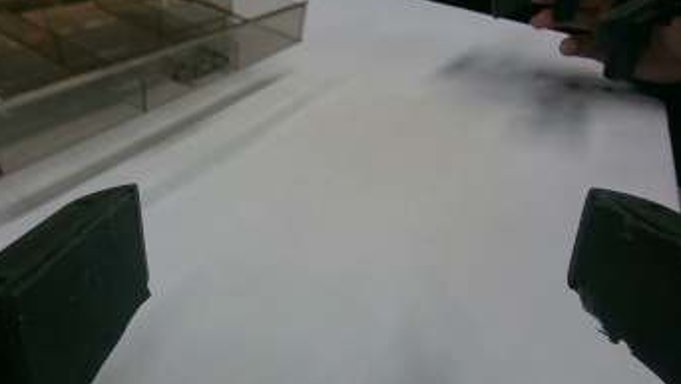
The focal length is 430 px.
What distance is the spot at (x=363, y=197) from the camera at? Use cm. Roughly is fine. Say it as you would aloud.
=> twenty-four centimetres
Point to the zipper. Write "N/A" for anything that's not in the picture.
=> N/A
Point to the box. Write "N/A" for anything that's not in the picture.
=> (x=74, y=56)
depth of the spot at (x=524, y=138)
Use cm. Roughly is fine. Say it as you would aloud.
=> thirty-two centimetres
